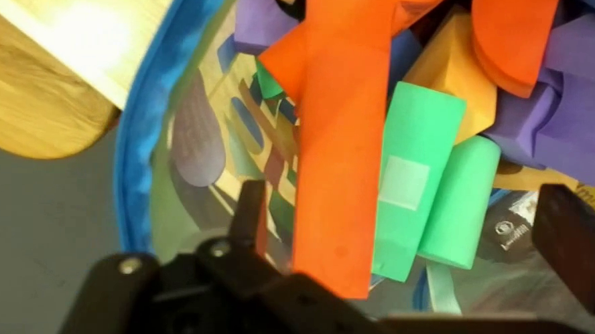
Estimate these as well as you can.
### Need to know how much deeper the surface at (295, 98) is than the long orange block located at (344, 133). Use inches. Return JSON.
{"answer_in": 1.4}

### Can you measure the surface at (295, 98) to the long orange block located at (344, 133), in inches? Return JSON.
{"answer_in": 1.8}

### So which is further, the surface at (9, 3) or the surface at (234, 270)? Return JSON.
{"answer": "surface at (9, 3)"}

### Distance from the surface at (9, 3) to the surface at (226, 332), in inches? Return JSON.
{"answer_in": 17.7}

### Work out how far the surface at (234, 270) is from the surface at (340, 264). Use inches. Return JSON.
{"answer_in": 5.1}

### Give the depth of the surface at (516, 106) relative to the camera. Use inches. Return JSON.
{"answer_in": 10.6}

### Is the surface at (11, 333) or is the surface at (226, 332) the farther one from the camera? Return JSON.
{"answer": "surface at (11, 333)"}

